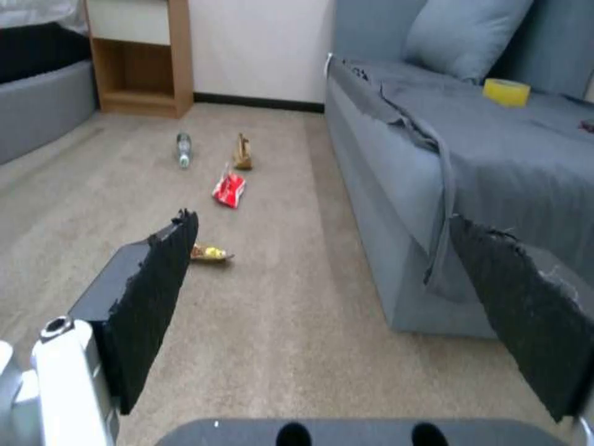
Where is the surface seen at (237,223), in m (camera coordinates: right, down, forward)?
(-0.182, 0.000, 0.909)

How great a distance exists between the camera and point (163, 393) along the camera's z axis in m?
0.50

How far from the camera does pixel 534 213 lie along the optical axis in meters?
0.48

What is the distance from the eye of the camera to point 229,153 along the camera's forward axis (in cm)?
131.5

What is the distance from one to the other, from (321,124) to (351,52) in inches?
13.02

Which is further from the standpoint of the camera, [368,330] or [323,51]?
[323,51]

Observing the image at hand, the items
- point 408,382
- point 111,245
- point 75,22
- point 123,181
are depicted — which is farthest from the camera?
point 75,22

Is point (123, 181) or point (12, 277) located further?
point (123, 181)

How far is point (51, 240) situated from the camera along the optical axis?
30.20 inches

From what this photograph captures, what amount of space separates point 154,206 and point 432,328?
0.82 meters

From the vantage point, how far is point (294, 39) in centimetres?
178.7

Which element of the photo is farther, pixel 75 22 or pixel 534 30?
pixel 75 22

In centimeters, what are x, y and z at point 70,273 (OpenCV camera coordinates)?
(-52.3, 8.5, 68.5)

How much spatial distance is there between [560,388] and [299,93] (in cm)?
193.2

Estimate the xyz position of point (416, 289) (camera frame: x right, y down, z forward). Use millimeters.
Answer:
(238, 99, 603)

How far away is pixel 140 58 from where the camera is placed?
1707mm

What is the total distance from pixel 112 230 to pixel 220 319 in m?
0.42

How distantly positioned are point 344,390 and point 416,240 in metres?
0.24

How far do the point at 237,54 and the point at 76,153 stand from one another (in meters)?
0.99

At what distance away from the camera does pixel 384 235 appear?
697 millimetres

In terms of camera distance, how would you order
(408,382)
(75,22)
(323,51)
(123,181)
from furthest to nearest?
1. (323,51)
2. (75,22)
3. (123,181)
4. (408,382)

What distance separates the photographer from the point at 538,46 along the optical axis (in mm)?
1073

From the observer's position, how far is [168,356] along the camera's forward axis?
551 mm
